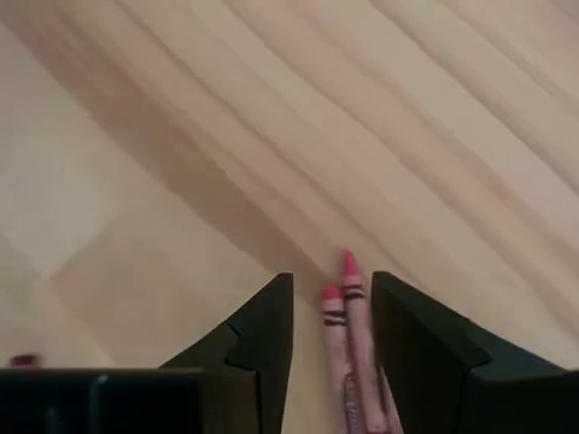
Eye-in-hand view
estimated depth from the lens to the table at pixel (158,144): 19 cm
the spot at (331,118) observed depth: 19 cm
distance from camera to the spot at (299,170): 18 cm
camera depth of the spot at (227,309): 17 cm
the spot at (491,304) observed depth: 17 cm
